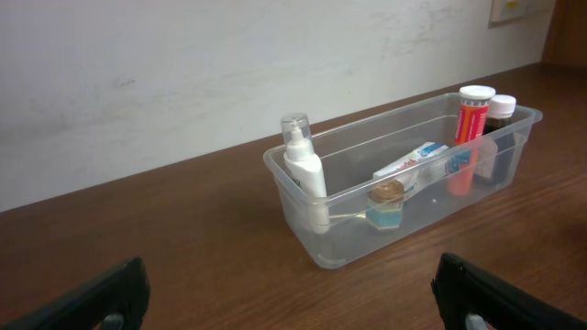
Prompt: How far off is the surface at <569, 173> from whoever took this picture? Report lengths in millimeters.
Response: About 402mm from the camera.

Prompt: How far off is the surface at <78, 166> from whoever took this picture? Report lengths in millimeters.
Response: About 547mm from the camera.

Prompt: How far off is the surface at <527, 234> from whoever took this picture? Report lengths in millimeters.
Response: About 321mm from the camera.

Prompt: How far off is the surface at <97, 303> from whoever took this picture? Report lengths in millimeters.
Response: About 72mm from the camera.

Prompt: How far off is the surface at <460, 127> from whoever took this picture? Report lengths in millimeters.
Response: About 352mm from the camera.

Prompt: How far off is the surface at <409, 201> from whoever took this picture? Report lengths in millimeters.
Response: About 311mm from the camera.

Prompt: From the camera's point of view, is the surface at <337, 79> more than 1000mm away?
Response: no

